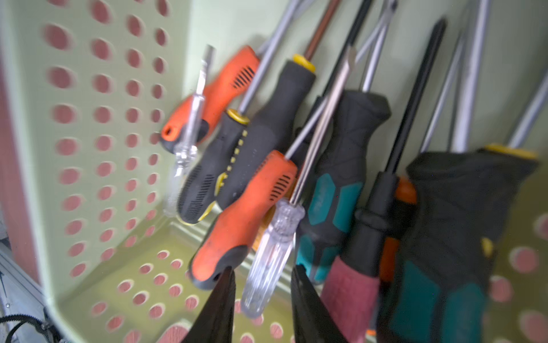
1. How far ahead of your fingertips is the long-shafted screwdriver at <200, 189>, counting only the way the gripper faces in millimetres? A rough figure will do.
44 mm
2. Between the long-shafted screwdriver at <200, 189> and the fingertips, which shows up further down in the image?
The fingertips
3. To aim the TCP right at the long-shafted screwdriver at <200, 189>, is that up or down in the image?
Up
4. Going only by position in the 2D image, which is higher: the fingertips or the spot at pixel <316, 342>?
The fingertips
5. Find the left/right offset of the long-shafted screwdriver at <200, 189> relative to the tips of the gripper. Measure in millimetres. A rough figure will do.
44 mm to the left
